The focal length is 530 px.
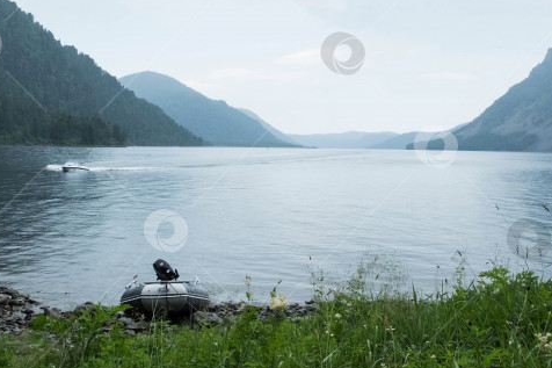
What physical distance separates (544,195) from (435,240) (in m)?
36.2

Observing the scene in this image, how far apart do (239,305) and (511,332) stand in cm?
1304

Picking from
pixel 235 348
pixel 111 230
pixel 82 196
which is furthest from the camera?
pixel 82 196

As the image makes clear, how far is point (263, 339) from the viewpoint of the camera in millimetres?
7272

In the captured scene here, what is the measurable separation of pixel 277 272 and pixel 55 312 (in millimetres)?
10315

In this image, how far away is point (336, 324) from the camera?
7.77 metres

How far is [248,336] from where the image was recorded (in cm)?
720

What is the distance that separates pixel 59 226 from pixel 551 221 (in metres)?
34.1

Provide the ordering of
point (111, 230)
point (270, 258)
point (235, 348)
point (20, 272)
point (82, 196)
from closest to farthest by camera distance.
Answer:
point (235, 348) → point (20, 272) → point (270, 258) → point (111, 230) → point (82, 196)

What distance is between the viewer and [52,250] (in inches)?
1008

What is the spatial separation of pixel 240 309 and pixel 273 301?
12.3 metres

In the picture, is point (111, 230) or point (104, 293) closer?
point (104, 293)

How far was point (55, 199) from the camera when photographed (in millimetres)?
46620

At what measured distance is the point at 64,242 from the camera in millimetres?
27753

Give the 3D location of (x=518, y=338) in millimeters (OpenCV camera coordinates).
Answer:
(2761, 1760, 6386)

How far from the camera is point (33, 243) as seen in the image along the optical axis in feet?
88.2

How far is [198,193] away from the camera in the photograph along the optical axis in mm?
58301

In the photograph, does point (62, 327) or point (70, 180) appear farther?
point (70, 180)

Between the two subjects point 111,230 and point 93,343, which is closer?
point 93,343

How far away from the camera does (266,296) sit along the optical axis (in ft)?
62.3

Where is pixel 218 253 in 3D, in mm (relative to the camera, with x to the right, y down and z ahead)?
(-3034, 3596, 27293)

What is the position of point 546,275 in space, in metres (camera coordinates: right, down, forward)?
(9.79, 3.31, 20.27)

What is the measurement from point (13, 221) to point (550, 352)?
33917 millimetres
